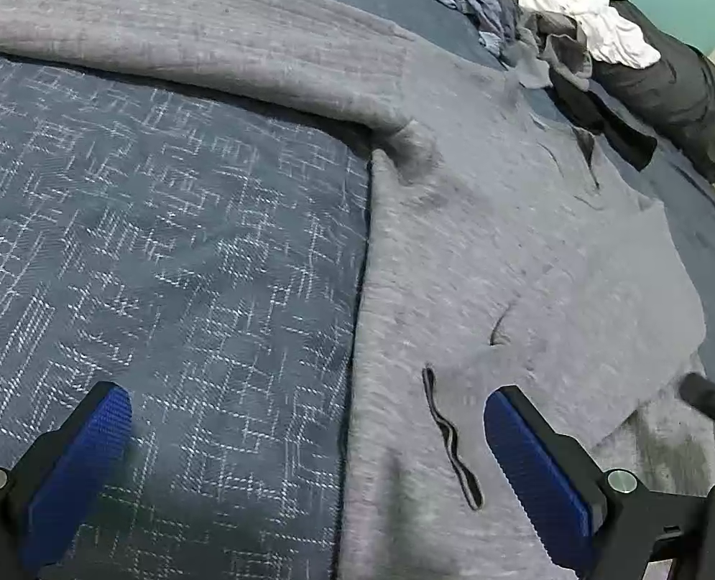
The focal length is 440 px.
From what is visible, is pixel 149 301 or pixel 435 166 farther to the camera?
pixel 435 166

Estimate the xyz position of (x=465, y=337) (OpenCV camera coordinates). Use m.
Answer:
(0.056, 0.025, 0.224)

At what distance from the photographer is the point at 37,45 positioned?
6.31 inches

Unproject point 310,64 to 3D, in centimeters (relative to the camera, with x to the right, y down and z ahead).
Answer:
(-2.9, -15.1, 27.0)

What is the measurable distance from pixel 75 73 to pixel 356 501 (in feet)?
0.792

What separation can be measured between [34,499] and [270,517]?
0.097m

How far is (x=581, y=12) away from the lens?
2.262 feet

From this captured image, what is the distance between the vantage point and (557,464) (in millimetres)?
81

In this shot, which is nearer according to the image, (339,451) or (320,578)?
(320,578)

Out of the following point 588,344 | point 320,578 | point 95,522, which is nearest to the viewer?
point 95,522

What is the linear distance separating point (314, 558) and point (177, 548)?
0.050 meters

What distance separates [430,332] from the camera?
0.695 feet

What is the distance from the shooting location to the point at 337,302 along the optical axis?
0.659 feet

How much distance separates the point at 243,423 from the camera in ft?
0.506

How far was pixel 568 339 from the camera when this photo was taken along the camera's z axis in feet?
0.877

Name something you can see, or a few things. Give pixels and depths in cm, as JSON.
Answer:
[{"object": "grey sweater", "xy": [483, 233], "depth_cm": 27.4}]

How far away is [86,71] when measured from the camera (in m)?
0.180

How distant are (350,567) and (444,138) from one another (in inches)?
10.47
